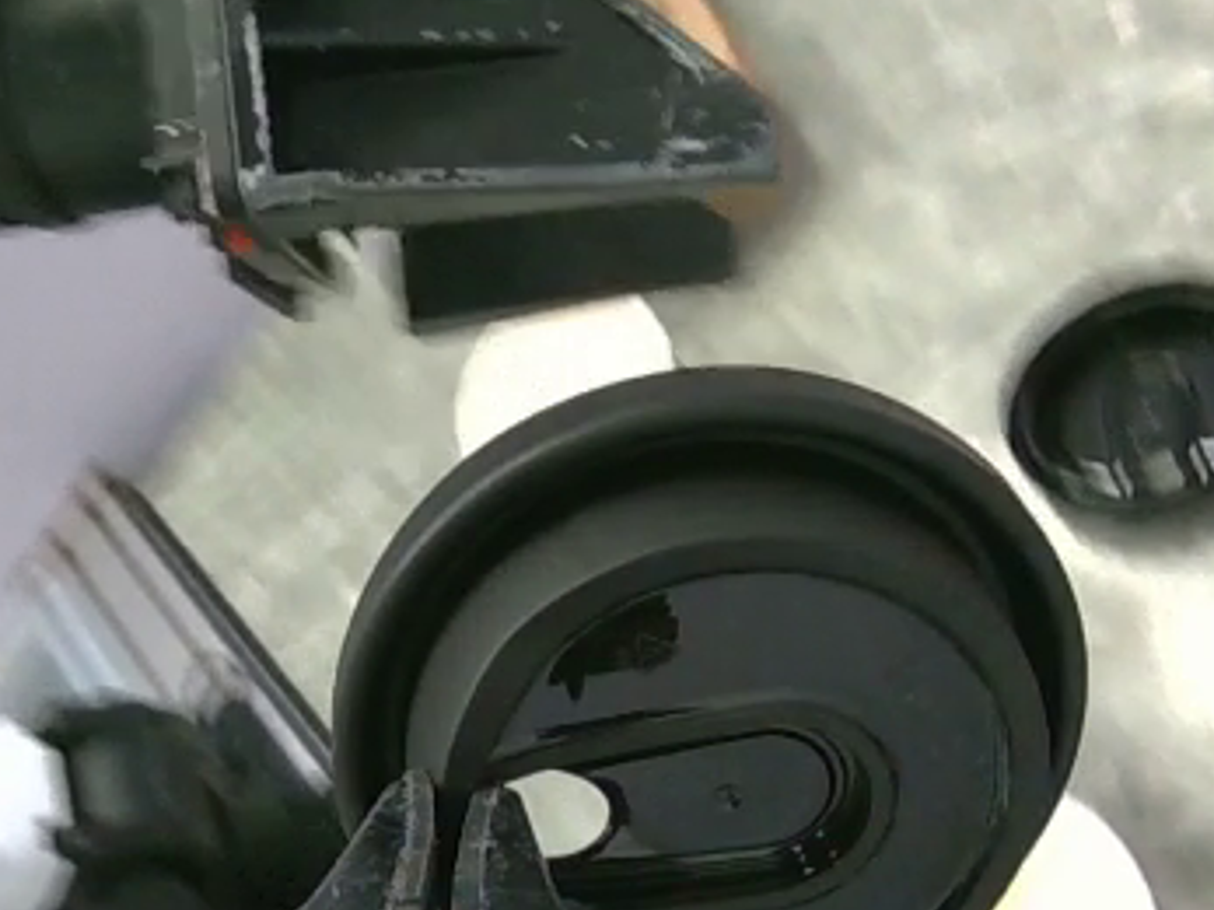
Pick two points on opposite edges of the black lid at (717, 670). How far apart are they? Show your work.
True size ≈ 8.0 cm
Edge pixels: (436, 490), (1019, 864)
Apparent size = √((1019 − 436)² + (864 − 490)²) = 693 px
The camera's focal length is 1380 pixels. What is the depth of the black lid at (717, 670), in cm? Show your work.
Depth = focal length × true size ÷ apparent size = 1380 × 8.0 ÷ 693 = 15.9 cm
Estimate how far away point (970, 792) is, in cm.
15.5
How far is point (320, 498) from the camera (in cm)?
70.4
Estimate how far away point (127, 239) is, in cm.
73.6
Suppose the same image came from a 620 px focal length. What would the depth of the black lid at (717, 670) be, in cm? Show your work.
Depth = focal length × true size ÷ apparent size = 620 × 8.0 ÷ 693 = 7.2 cm
